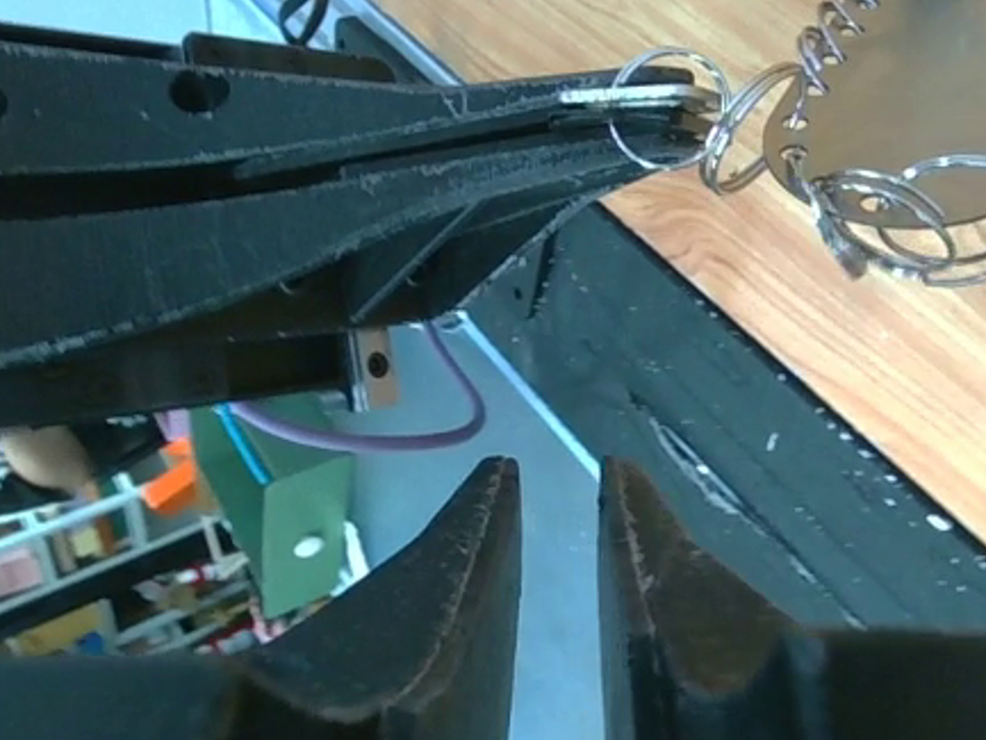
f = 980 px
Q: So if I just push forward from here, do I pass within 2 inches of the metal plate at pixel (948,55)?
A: No
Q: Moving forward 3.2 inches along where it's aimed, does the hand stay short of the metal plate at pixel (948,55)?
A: Yes
